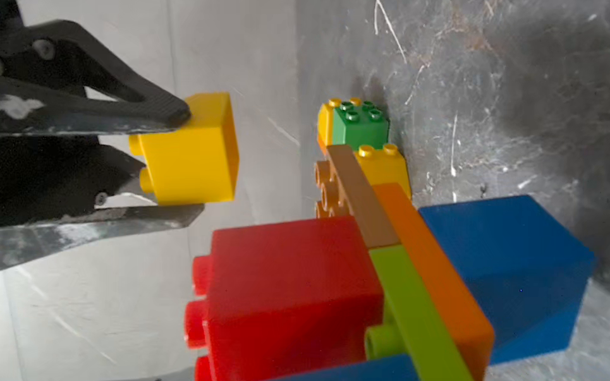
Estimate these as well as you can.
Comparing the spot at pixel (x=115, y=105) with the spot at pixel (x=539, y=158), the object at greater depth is the spot at pixel (x=115, y=105).
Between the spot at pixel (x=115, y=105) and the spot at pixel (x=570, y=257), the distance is 15.4 centimetres.
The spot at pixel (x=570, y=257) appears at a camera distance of 10.5 centimetres.
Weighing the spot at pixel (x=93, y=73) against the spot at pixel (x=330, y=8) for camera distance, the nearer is the spot at pixel (x=93, y=73).
